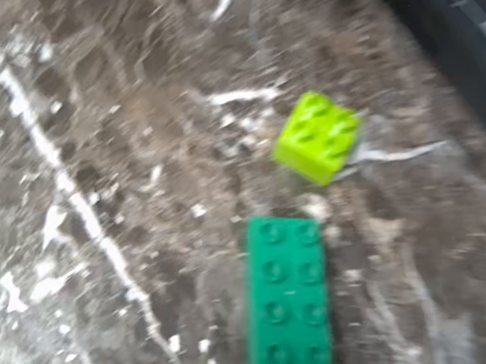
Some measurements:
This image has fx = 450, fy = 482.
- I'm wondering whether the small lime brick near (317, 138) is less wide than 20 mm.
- nope
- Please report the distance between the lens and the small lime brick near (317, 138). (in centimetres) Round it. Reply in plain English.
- In this image, the depth of the small lime brick near (317, 138) is roughly 22 cm.
